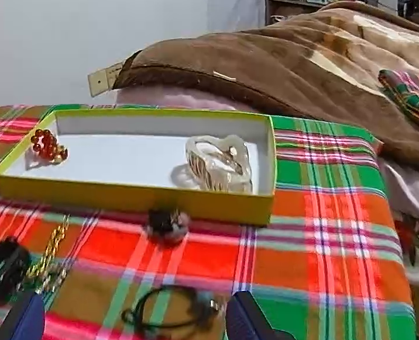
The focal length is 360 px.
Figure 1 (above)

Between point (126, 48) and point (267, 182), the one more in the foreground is point (267, 182).
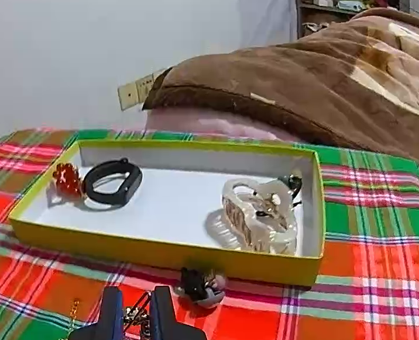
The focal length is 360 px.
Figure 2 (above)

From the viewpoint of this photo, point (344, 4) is 198.4 centimetres away.
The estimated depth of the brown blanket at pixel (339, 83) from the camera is 61.1 centimetres.
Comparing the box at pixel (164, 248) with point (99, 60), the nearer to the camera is the box at pixel (164, 248).
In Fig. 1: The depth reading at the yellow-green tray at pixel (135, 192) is 30.2 centimetres.
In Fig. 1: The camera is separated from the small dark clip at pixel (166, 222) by 29.0 centimetres.
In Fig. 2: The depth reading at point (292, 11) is 213.0 centimetres.
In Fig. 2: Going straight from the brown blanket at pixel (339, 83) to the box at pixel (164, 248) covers 49.1 centimetres.
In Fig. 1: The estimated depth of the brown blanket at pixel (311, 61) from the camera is 68.7 centimetres.
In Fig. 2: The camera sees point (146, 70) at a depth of 132.2 centimetres.
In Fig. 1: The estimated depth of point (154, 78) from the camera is 59.7 centimetres.
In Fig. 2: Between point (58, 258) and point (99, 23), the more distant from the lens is point (99, 23).
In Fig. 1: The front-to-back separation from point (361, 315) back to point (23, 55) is 75.7 centimetres.
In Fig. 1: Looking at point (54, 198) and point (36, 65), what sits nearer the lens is point (54, 198).
